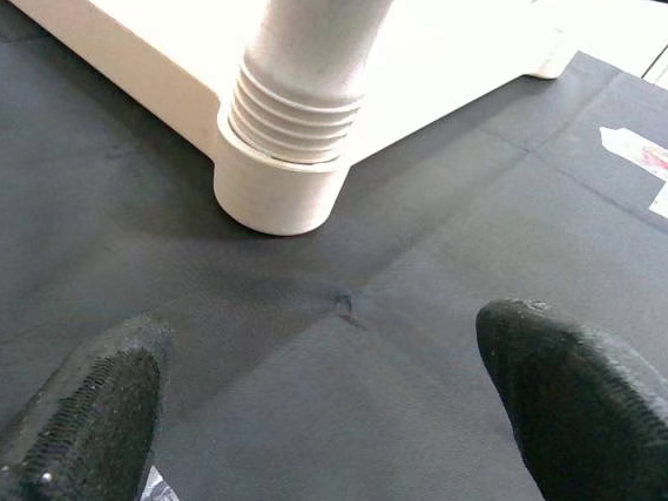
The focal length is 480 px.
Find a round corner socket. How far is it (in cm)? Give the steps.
Pixel: (278, 193)
Edges: (213, 155), (331, 207)
Size in pixels = √((331 - 213)² + (207 - 155)²) = 129 px
Actual size ≈ 5.6 cm
Depth = focal length × actual size / size in pixels = 480 × 5.6 / 129 = 20.8 cm
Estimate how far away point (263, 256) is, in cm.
21.1
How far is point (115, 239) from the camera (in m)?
0.197
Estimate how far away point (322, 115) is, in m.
0.166
